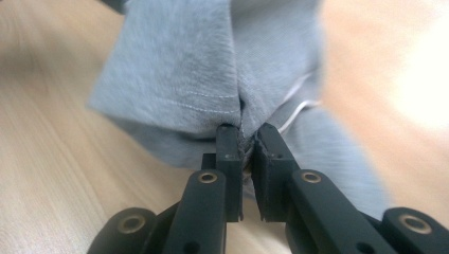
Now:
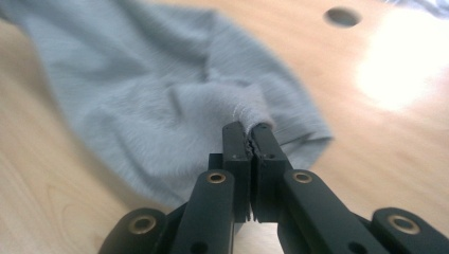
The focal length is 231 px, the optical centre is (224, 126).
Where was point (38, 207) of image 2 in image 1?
hidden
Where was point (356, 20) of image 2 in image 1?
out of view
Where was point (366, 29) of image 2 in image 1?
out of view
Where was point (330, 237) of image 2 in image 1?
on the gripper
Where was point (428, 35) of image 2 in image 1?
out of view
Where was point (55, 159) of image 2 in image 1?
[132, 169]
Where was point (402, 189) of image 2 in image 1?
out of view
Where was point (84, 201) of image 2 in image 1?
hidden
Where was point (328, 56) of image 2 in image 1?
out of view
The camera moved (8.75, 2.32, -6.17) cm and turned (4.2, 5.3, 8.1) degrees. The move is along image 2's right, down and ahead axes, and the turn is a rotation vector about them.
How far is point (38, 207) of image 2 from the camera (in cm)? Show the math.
In image 1: hidden, so can't triangulate
Depth by eye ≈ 20.0 cm
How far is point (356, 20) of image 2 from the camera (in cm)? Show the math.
In image 1: out of view, so can't triangulate
Depth by eye ≈ 34.4 cm
